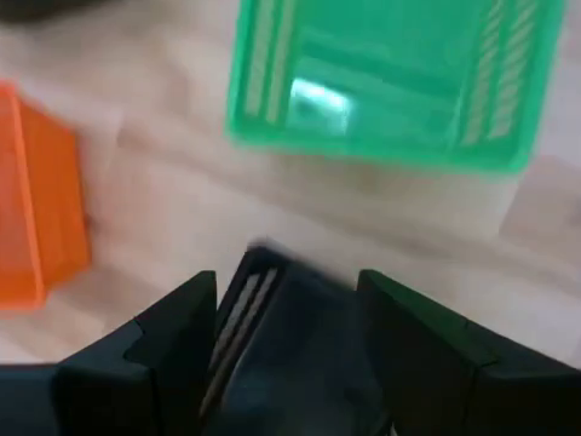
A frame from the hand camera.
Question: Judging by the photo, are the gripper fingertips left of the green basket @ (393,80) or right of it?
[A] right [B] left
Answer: [B]

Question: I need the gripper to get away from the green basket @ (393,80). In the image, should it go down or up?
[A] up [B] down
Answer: [B]

